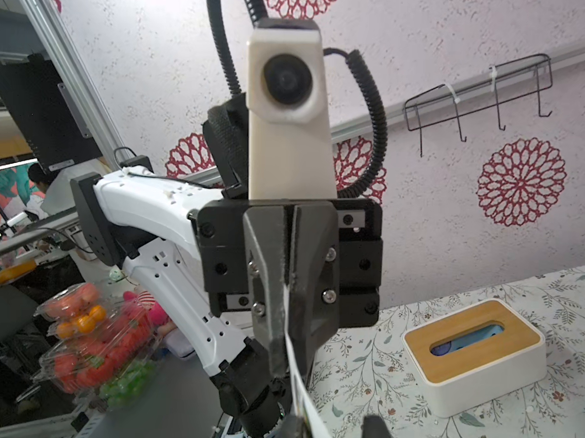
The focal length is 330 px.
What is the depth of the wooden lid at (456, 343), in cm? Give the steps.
Real span ≈ 17.1 cm
Edge pixels: (416, 360), (520, 318)
Span in pixels = √((520 - 416)² + (360 - 318)²) = 112 px
Depth = focal length · real span / span in pixels = 330 · 17.1 / 112 = 50.4 cm
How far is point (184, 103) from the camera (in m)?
0.66
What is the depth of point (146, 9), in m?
0.60
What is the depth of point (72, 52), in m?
0.63
